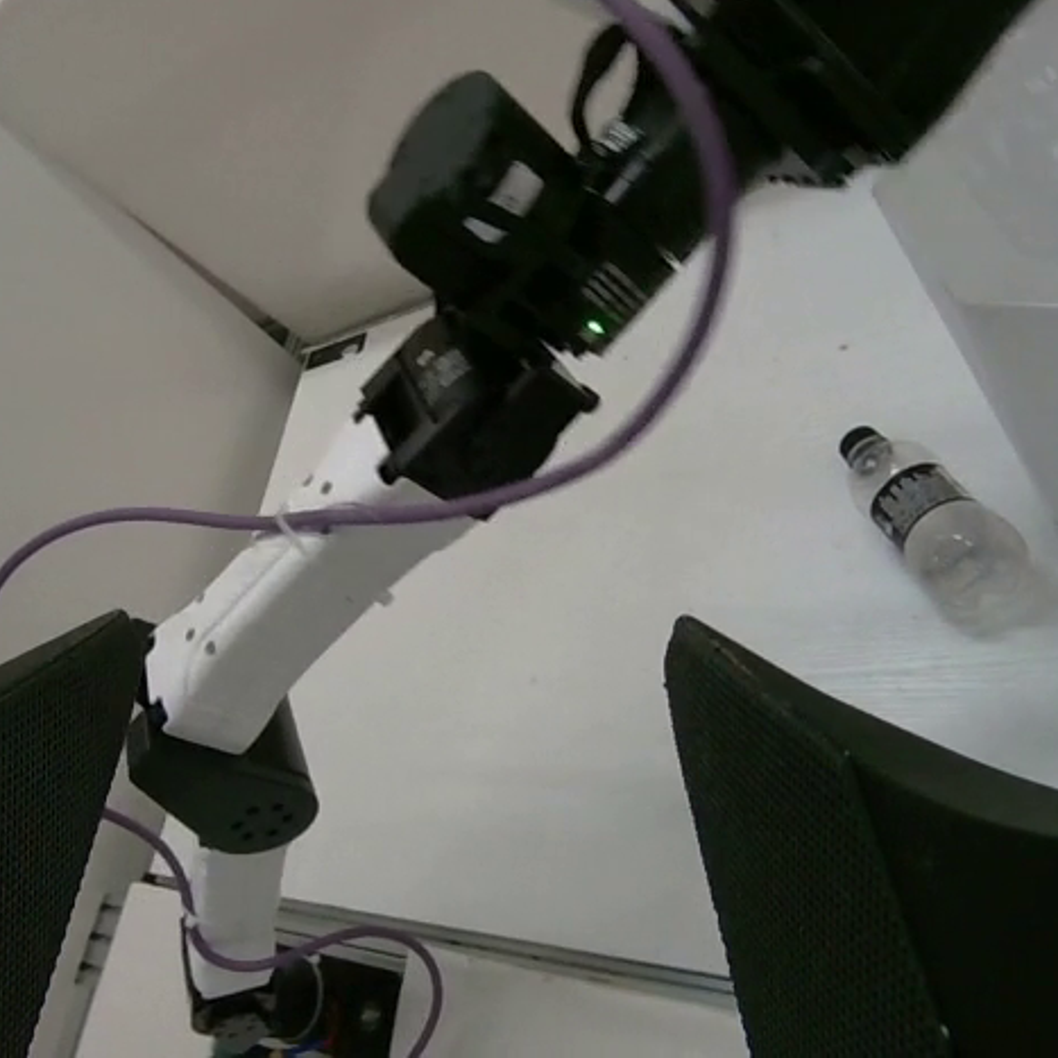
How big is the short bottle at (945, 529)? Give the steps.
Physical span ≈ 17.0 cm
Edge pixels: (862, 425), (1021, 624)
Span in pixels = √((1021 - 862)² + (624 - 425)²) = 255 px
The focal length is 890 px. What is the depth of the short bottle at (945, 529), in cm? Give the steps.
Distance = focal length × physical span / span in pixels = 890 × 17.0 / 255 = 59.3 cm
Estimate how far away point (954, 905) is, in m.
0.07
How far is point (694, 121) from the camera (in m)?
0.31
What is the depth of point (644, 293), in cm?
34.9
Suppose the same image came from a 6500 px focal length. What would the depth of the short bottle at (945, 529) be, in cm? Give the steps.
Distance = focal length × physical span / span in pixels = 6500 × 17.0 / 255 = 433.3 cm
